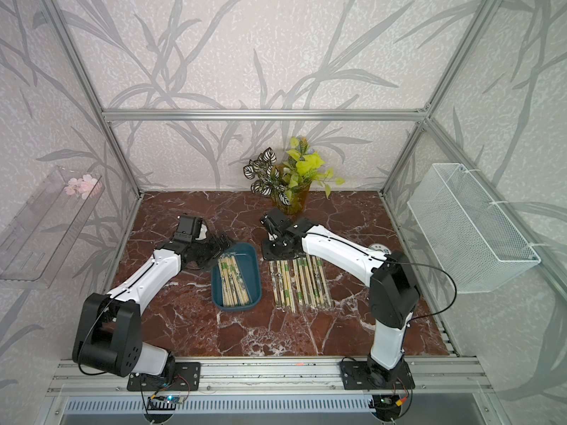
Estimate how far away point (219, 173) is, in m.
1.205
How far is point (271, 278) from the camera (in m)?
0.944
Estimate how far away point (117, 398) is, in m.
0.721
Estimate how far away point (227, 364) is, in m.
0.781
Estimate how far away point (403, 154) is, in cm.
108.9
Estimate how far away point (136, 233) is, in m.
1.085
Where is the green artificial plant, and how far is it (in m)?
(300, 167), 0.979 m
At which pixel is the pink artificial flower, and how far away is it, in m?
(82, 187), 0.777 m
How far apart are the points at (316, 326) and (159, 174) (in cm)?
90.5
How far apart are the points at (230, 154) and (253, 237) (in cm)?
36.9
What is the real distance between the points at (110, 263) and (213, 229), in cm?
42.9
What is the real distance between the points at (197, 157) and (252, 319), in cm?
69.5
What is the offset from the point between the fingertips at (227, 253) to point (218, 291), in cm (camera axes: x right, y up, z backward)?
-3.4, -14.0, -3.9
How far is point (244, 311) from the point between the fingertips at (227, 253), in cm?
20.6
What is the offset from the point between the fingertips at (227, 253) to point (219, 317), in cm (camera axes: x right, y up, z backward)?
-2.5, -21.2, 1.2
